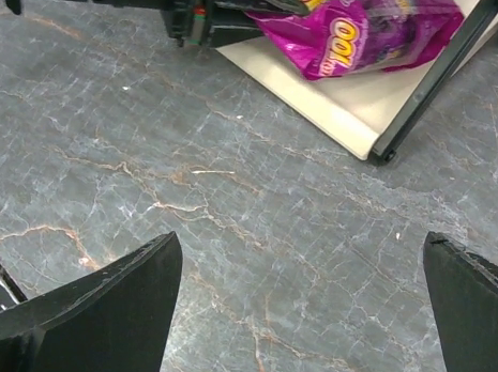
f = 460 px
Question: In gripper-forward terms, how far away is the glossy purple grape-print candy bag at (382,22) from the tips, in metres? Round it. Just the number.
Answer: 0.23

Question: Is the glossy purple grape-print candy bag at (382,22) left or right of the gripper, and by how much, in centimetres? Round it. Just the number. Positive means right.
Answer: 6

